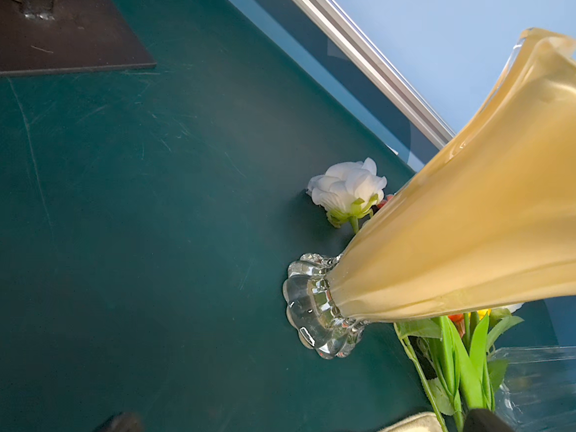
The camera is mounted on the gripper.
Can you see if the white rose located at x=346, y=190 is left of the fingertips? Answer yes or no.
No.

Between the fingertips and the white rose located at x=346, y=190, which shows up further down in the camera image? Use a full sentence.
The fingertips are further down in the camera image.

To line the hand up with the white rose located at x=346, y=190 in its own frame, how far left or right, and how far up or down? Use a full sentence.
To line the gripper up with the white rose located at x=346, y=190 in its own frame, it should move 38 mm to the right and 28 mm down.

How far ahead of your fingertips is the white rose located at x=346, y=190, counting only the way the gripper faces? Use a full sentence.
Along the gripper's pointing direction, the white rose located at x=346, y=190 lies ahead of the fingertips by 228 mm.

